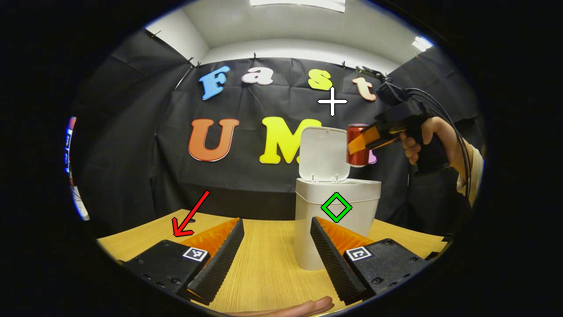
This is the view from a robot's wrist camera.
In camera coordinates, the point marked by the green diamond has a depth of 22.5 cm.
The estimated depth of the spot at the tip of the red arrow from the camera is 33.2 cm.
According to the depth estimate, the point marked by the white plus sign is 76.0 cm from the camera.
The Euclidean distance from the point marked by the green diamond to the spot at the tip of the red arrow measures 52.7 cm.
